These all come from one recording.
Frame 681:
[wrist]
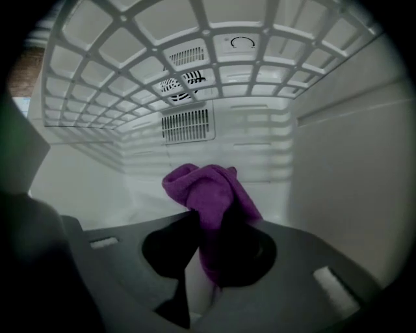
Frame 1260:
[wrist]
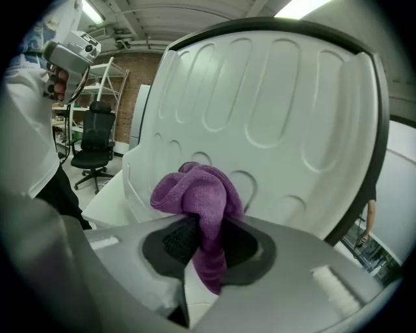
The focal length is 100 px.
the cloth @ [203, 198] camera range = 93 mm
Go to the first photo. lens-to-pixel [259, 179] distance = 142 mm
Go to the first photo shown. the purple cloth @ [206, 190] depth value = 91 mm
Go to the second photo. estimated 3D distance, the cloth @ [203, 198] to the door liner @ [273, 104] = 115 mm
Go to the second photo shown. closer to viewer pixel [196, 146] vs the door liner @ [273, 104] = the door liner @ [273, 104]
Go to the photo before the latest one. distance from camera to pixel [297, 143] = 106 mm
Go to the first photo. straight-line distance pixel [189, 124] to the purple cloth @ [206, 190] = 112 mm
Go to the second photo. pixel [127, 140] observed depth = 1729 mm
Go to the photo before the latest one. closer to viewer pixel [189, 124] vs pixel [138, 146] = pixel [189, 124]
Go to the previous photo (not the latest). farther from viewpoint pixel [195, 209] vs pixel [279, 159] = pixel [279, 159]
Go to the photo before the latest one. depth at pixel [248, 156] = 140 mm
